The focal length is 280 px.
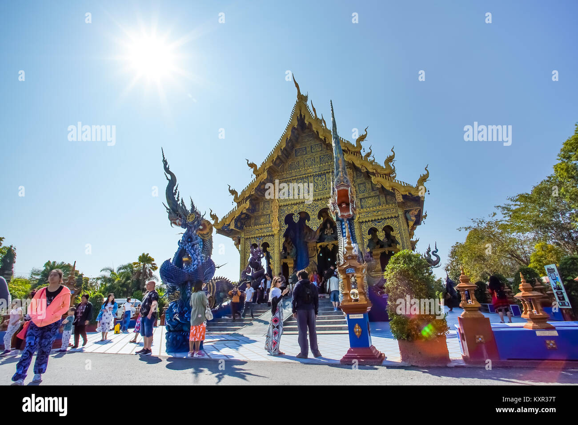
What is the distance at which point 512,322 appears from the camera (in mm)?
8930

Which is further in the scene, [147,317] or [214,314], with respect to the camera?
[214,314]

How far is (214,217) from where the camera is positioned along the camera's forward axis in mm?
15320

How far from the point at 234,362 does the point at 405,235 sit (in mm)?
10203

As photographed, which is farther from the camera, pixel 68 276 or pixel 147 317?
pixel 68 276

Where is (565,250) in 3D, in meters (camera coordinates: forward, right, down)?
(21.16, 20.94, 2.91)

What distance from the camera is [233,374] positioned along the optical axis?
407cm

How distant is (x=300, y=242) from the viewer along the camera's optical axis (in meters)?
17.7

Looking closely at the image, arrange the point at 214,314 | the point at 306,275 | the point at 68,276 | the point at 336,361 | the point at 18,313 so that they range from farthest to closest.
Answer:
the point at 214,314 > the point at 68,276 > the point at 18,313 > the point at 306,275 > the point at 336,361

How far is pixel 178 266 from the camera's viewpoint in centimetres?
707

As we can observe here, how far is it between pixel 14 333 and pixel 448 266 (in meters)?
47.0

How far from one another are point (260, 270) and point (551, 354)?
1132 cm

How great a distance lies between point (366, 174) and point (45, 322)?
1353 centimetres

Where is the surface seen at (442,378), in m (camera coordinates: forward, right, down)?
(3.48, 1.91, 2.07)

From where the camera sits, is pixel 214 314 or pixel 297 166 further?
pixel 297 166

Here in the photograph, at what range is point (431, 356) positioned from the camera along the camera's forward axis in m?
4.16

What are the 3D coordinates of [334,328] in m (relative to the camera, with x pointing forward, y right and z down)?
(8.95, 1.46, 3.70)

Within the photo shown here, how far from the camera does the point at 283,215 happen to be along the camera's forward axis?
15.7 meters

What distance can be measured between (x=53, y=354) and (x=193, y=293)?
13.2 feet

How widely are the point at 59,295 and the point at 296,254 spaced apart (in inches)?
555

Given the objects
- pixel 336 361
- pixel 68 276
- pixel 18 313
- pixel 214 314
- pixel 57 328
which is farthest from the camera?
pixel 214 314
